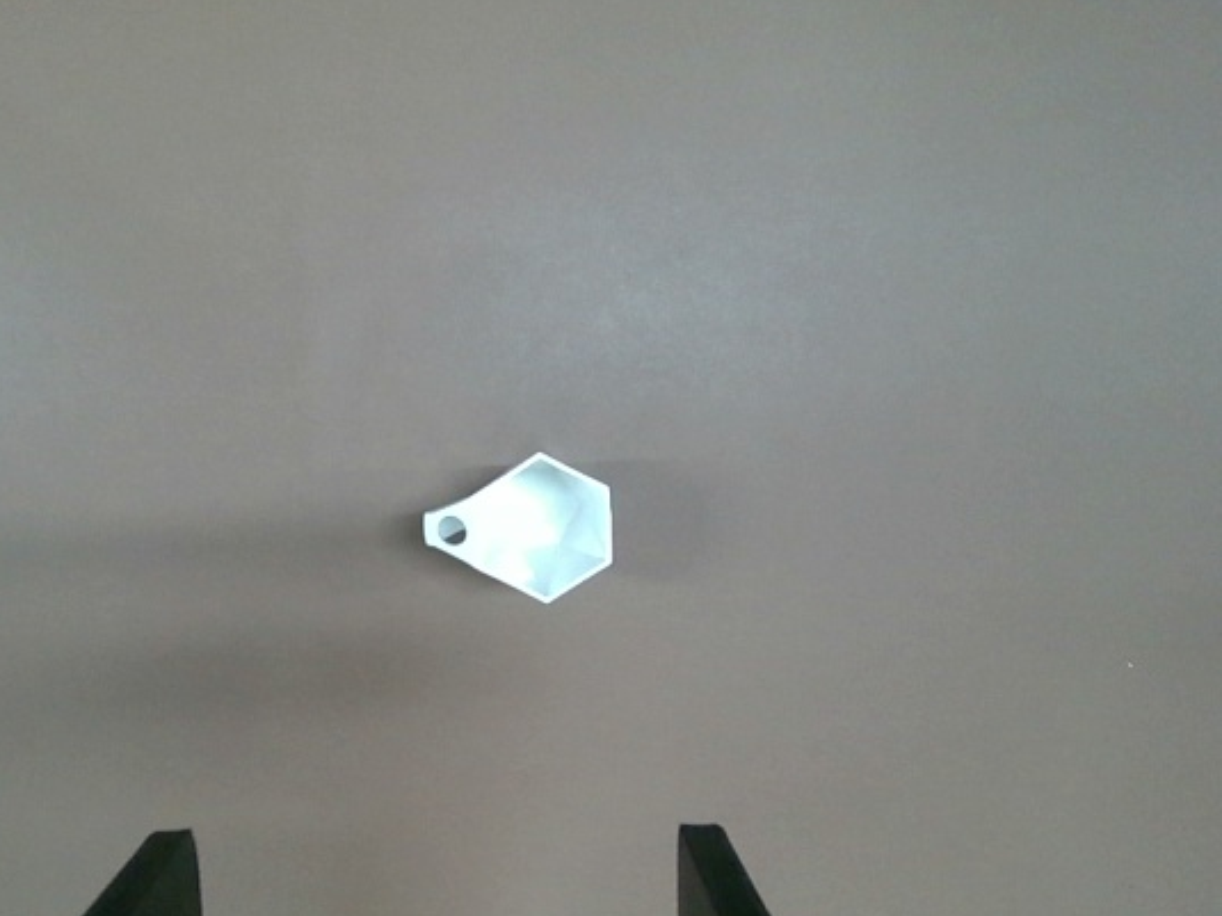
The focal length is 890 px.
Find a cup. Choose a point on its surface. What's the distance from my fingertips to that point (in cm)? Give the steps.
Where the fingertips would meet: at (438, 848), depth: about 16.4 cm
Cup: at (535, 526), depth: about 56.3 cm
Forward = object depth - fingertip depth = 56.3 - 16.4 = 39.9 cm
Right of the fingertips: about 3.5 cm
Down from the fingertips: about -6.0 cm
Straight-line distance = sqrt(forward^2 + right^2 + down^2) = sqrt(39.9^2 + 3.5^2 + (-6.0)^2) = 40.5 cm
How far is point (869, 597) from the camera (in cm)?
61.0
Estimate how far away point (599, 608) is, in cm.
61.4
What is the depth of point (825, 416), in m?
0.591
